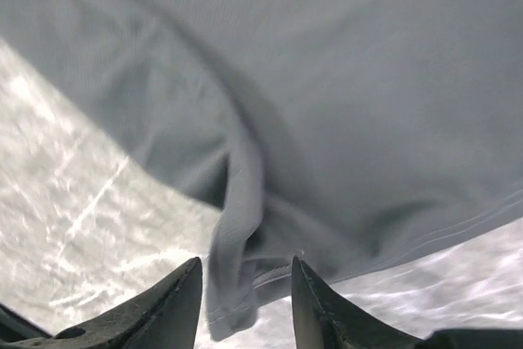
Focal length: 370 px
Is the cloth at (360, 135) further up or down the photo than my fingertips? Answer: The cloth at (360, 135) is further up in the photo.
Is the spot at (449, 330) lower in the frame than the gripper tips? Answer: Yes.
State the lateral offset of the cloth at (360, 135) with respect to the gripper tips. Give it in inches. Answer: Roughly 2.1 inches to the right for the cloth at (360, 135).
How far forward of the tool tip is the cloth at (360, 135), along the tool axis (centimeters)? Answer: About 6.4 centimeters.
